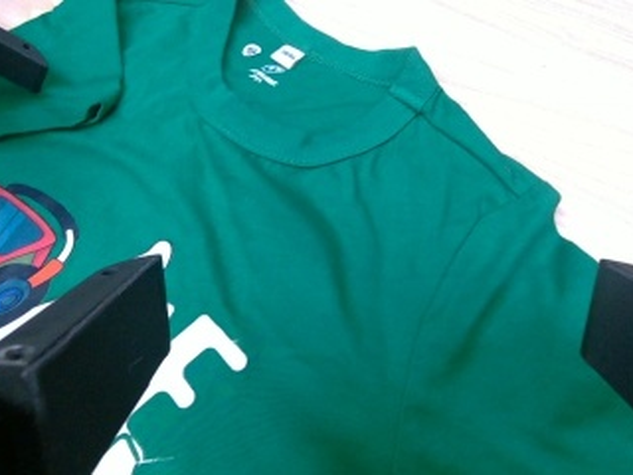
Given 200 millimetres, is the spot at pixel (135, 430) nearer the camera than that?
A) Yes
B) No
A) Yes

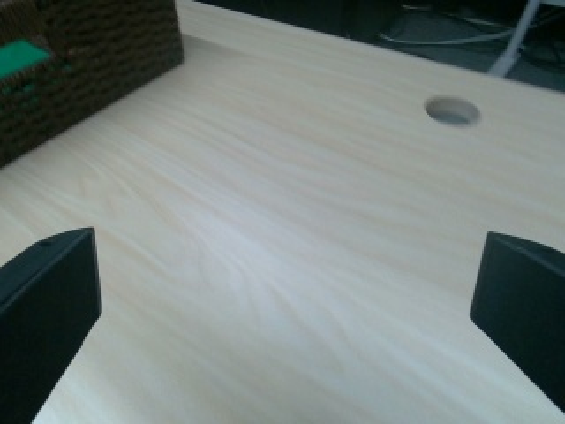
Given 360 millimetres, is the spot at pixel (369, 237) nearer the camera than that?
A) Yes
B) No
A) Yes

